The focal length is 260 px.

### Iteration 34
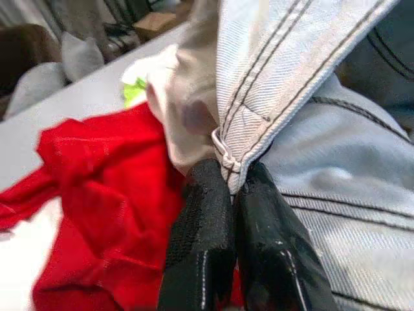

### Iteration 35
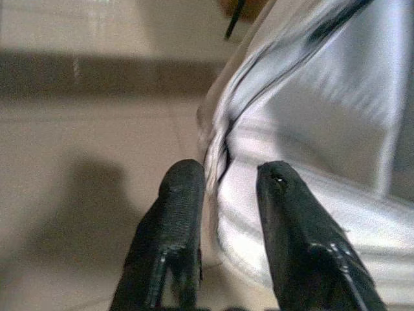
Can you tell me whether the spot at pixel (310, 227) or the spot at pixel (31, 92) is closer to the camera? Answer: the spot at pixel (310, 227)
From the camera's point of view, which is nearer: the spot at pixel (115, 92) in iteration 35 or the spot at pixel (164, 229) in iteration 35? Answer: the spot at pixel (164, 229) in iteration 35
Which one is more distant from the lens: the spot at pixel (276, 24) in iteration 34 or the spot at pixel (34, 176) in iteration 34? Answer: the spot at pixel (34, 176) in iteration 34
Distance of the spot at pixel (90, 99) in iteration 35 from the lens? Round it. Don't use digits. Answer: eighty-seven centimetres
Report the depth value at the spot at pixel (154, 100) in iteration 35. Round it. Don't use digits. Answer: ninety-three centimetres
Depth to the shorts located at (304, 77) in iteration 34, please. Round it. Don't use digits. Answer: eight centimetres
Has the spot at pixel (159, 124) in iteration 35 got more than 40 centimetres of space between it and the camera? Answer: yes
